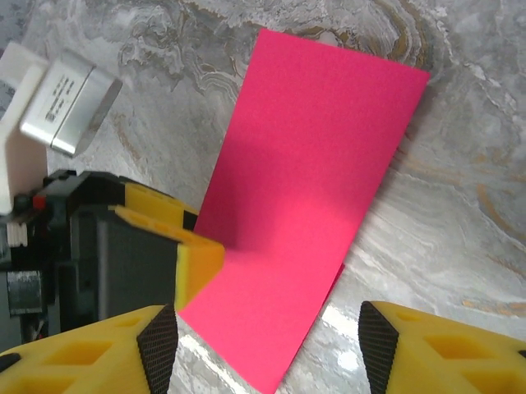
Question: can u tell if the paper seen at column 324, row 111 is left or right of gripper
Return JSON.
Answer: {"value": "right"}

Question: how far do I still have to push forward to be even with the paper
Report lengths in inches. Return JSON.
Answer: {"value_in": 3.8}

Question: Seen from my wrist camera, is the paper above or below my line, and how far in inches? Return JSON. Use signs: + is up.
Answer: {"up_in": 1.7}

